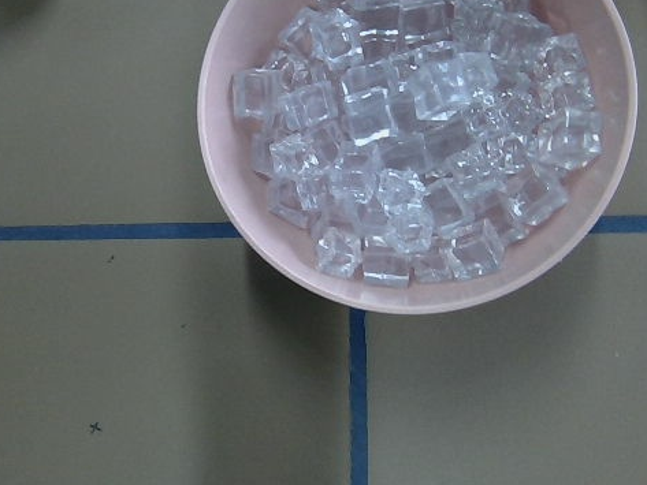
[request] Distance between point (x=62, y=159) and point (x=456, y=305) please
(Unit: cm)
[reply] 28.7
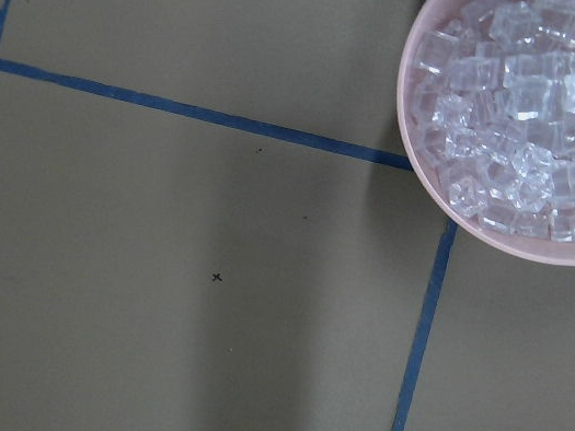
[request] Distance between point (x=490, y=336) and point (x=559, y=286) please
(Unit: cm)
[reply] 6.4
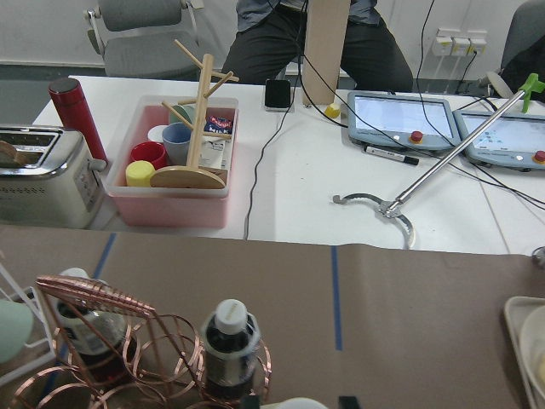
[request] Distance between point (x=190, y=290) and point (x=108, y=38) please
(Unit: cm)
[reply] 203.9
